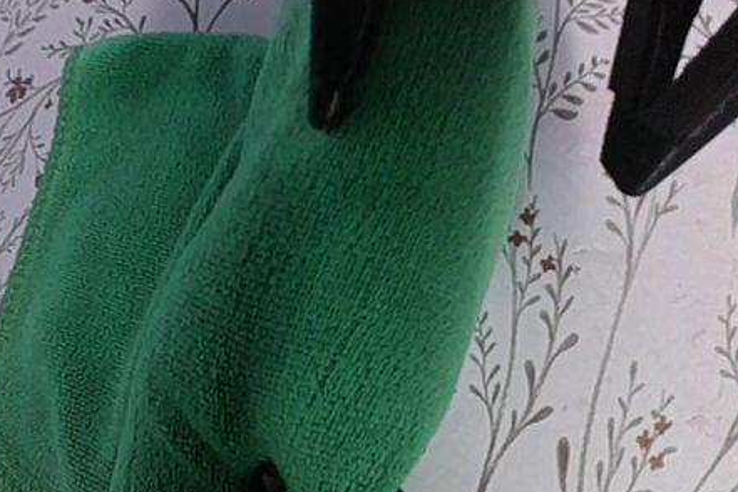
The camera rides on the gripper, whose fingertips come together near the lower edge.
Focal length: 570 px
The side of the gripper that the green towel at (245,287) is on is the left.
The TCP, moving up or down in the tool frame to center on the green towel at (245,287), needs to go 3.8 centimeters up.
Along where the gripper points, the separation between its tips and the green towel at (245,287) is 0.9 centimeters.
